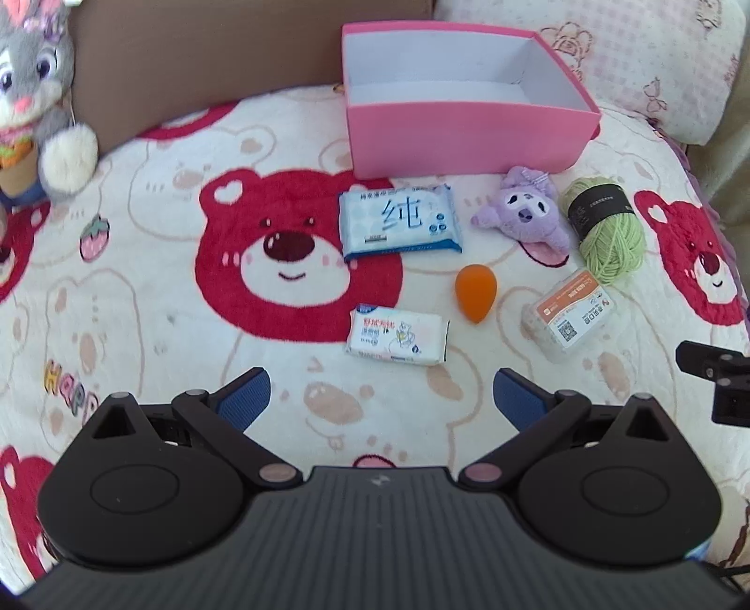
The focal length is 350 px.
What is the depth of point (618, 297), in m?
0.33
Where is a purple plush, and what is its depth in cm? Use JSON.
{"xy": [524, 210], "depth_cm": 34.0}
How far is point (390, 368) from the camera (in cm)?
30.2
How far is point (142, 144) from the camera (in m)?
0.44
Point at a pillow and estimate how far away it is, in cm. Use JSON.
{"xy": [152, 62], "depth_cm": 35.9}
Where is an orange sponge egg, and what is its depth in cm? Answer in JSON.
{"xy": [475, 280], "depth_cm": 31.2}
